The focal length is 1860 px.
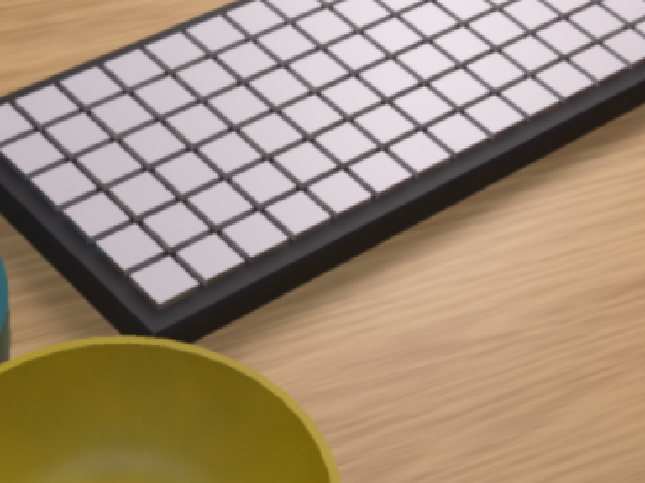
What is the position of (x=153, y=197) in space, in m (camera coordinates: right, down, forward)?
(-0.058, -0.015, 0.643)

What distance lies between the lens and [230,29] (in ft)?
2.344

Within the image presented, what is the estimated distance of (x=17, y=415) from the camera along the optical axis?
0.566m

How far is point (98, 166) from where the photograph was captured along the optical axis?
2.136ft

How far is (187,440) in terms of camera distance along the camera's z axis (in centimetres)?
57.5

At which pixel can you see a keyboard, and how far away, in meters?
(405, 77), 0.703 meters

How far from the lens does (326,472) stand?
54.5cm

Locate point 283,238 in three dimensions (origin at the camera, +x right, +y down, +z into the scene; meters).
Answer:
(-0.013, -0.001, 0.633)

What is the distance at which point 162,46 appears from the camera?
27.68 inches

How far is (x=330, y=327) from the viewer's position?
0.628 meters

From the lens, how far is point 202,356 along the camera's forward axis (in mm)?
573
